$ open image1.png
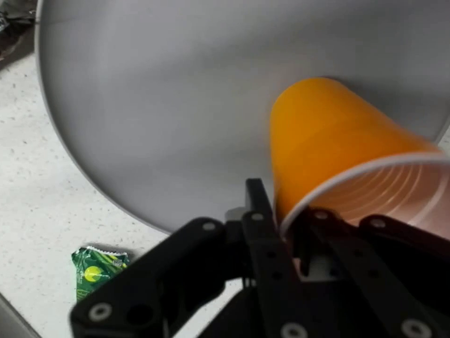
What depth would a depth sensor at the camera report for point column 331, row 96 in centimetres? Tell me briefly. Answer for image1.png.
Somewhere near 18.6 centimetres.
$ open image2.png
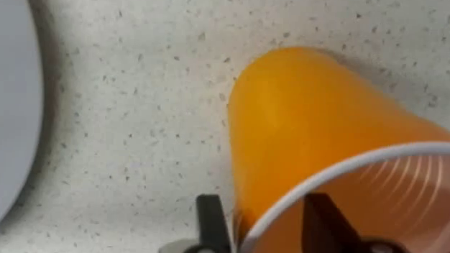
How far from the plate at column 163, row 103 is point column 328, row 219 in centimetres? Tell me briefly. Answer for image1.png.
The distance is about 14.9 centimetres.
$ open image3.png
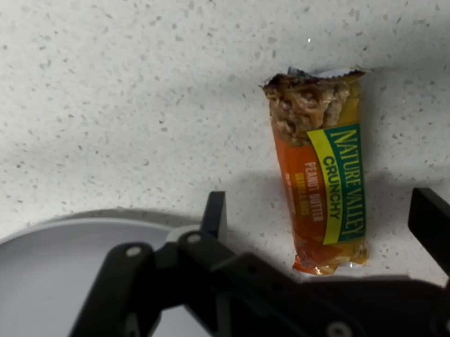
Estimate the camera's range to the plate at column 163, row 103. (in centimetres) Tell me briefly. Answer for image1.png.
That's 23.4 centimetres.
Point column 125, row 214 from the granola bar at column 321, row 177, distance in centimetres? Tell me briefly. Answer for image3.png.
Looks like 12.0 centimetres.
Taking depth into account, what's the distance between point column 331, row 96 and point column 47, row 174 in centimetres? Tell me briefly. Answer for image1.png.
Estimated: 22.2 centimetres.
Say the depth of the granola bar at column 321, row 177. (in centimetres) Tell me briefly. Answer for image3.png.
About 16.7 centimetres.
